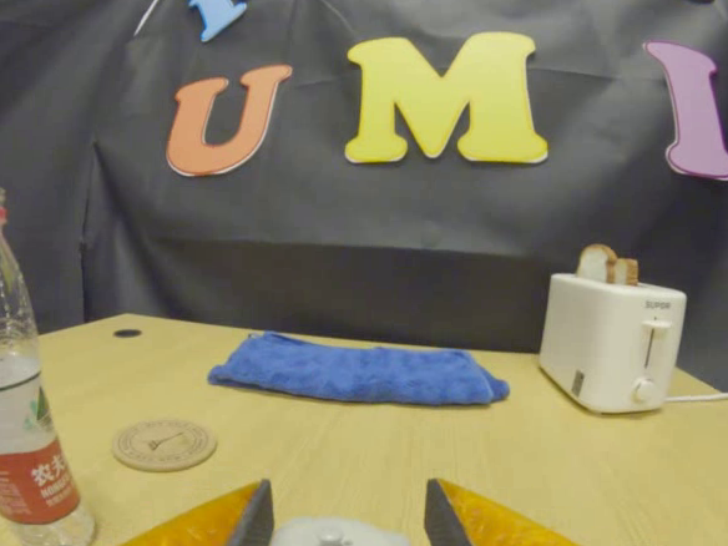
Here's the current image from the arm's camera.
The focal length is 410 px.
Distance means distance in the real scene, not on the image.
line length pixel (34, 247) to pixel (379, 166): 0.892 meters.
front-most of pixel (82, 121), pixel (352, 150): Pixel (352, 150).
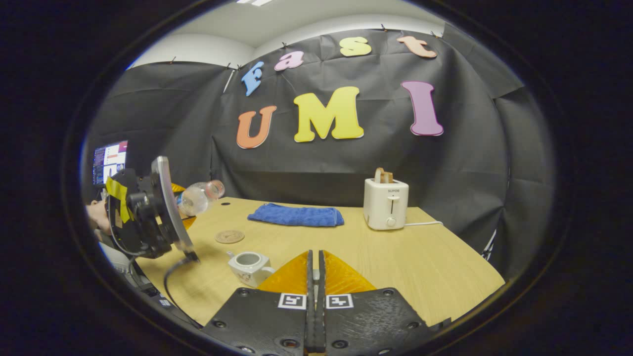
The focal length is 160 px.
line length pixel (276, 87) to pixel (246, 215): 0.879 meters.
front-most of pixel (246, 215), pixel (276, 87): Pixel (246, 215).
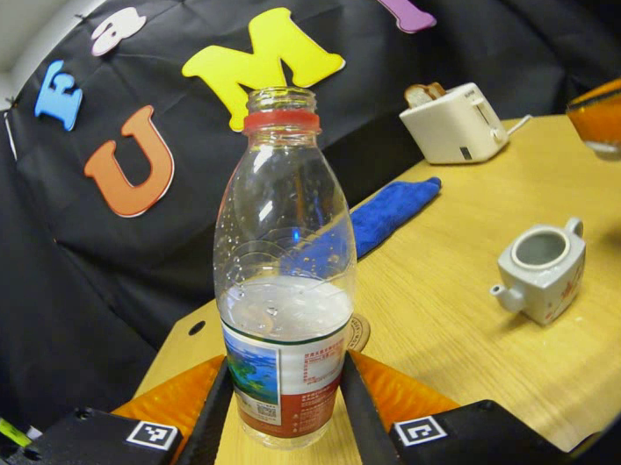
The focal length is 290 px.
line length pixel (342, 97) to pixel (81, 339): 1.046 meters.
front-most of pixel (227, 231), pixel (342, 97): Pixel (227, 231).
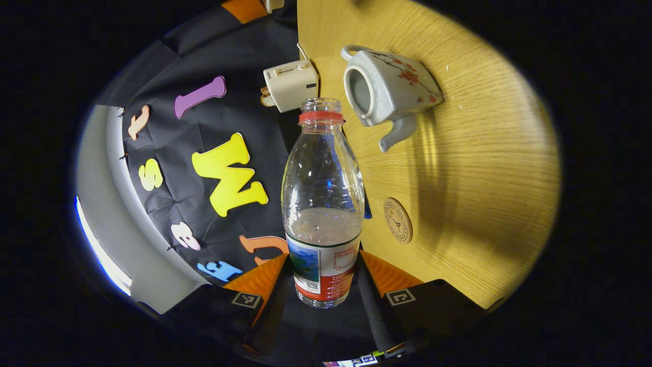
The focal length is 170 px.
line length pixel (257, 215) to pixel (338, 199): 0.665 meters.
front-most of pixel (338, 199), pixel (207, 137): Pixel (338, 199).
